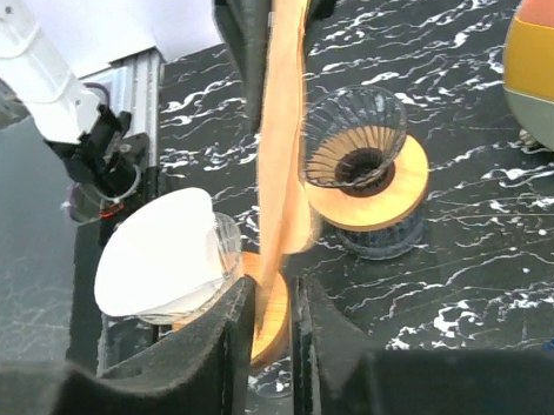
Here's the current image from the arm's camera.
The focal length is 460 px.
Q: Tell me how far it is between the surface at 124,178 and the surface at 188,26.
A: 34.1 centimetres
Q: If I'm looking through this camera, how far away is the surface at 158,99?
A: 79.5 centimetres
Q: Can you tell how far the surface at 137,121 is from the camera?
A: 77.9 centimetres
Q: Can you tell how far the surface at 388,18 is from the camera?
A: 73.0 centimetres
